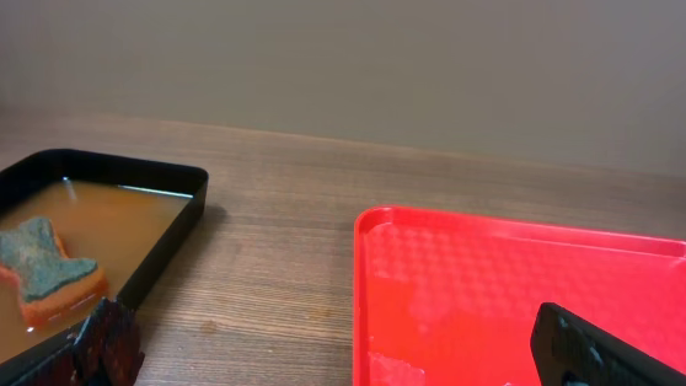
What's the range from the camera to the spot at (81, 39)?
About 54.3 cm

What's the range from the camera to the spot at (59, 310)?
About 27.0 cm

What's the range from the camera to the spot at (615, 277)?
About 39.7 cm

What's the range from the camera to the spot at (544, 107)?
About 57.5 cm

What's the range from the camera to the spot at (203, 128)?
About 58.8 cm

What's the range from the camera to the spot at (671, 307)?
About 36.9 cm

